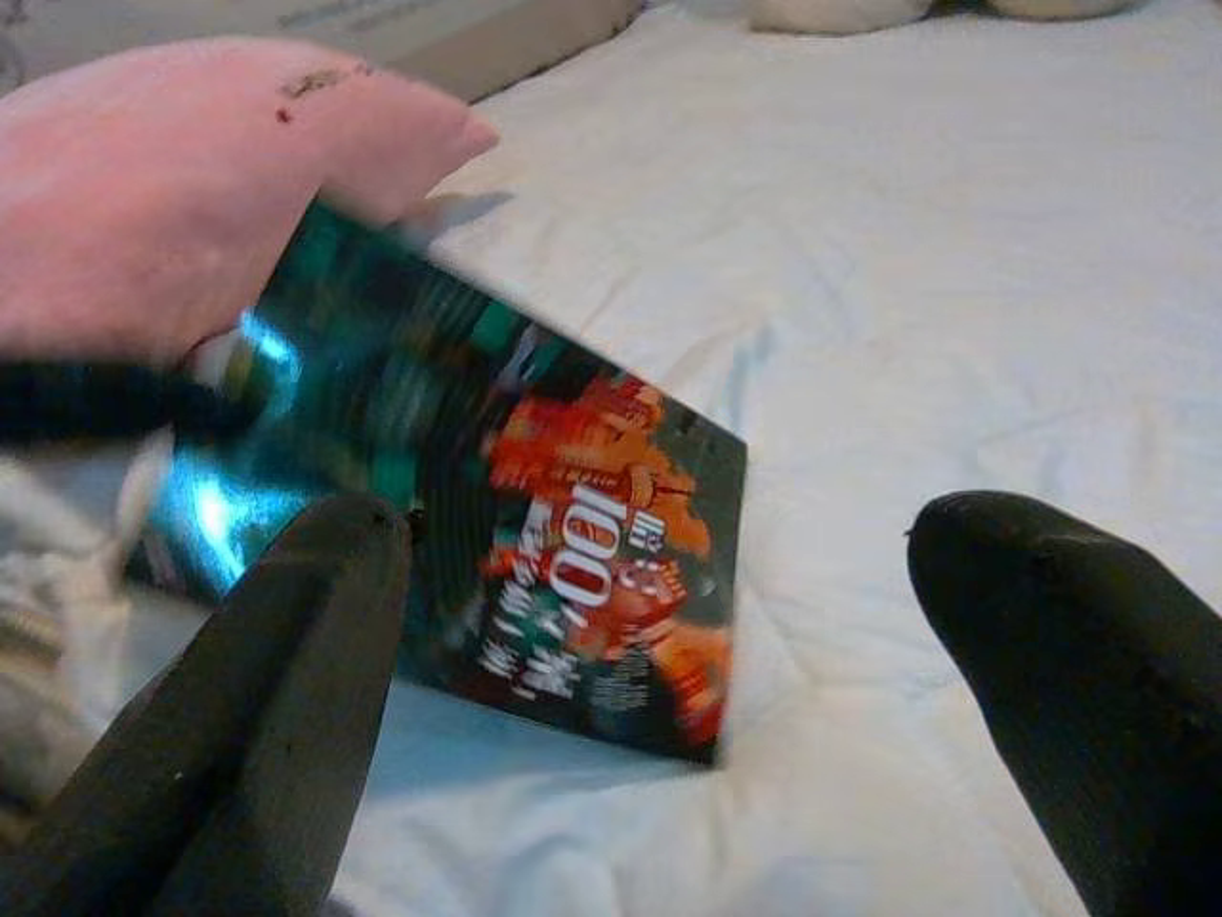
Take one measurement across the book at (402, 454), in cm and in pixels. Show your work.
True size ≈ 17.3 cm
Edge pixels: (223, 388), (732, 576)
Size in the image = √((732 − 223)² + (576 − 388)²) = 543 px
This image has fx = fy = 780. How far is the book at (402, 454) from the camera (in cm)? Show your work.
Depth = focal length × true size ÷ size in the image = 780 × 17.3 ÷ 543 = 24.9 cm
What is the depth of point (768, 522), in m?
0.308
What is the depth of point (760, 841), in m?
0.218
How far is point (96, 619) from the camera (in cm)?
34.4
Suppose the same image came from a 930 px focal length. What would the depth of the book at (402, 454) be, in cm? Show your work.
Depth = focal length × true size ÷ size in the image = 930 × 17.3 ÷ 543 = 29.6 cm
